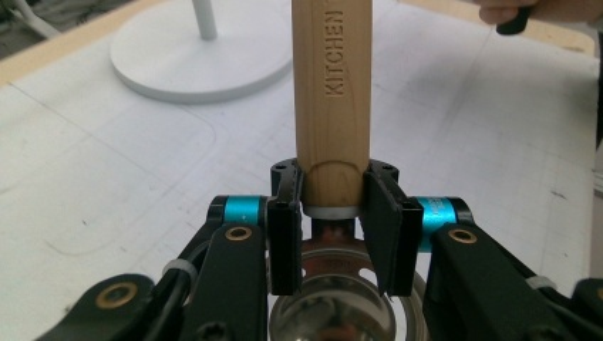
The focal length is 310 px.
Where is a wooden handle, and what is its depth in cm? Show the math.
Location: (332, 22)
Endpoints: (296, 108), (369, 108)
Apparent size = 369 - 296 = 73 px
True size ~ 2.0 cm
Distance from the camera = focal length * true size / apparent size = 310 * 2.0 / 73 = 8.5 cm
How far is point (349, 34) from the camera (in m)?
0.08
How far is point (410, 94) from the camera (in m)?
0.31
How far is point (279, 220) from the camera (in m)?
0.07
